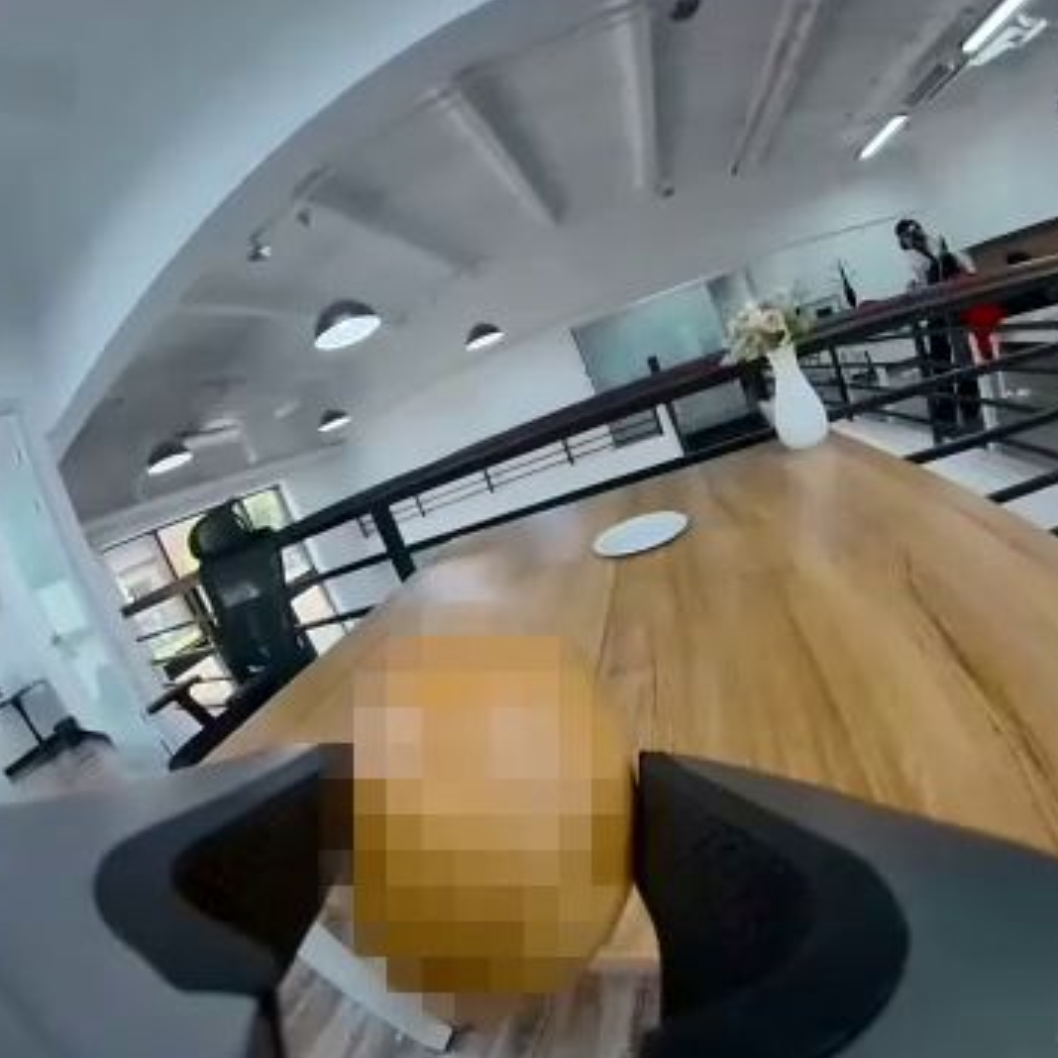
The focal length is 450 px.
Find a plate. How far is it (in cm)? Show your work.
Position in the image: (640, 536)
Endpoints: (596, 549), (686, 519)
Apparent size = √((686 - 596)² + (549 - 519)²) = 95 px
Real size ≈ 15.2 cm
Distance = focal length × real size / apparent size = 450 × 15.2 / 95 = 72.0 cm
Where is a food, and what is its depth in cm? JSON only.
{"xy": [488, 815], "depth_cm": 7.7}
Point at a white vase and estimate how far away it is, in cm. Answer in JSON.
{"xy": [797, 399], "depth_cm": 77.0}
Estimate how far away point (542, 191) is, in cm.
463.6
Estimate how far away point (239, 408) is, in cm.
565.8
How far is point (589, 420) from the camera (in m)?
1.164
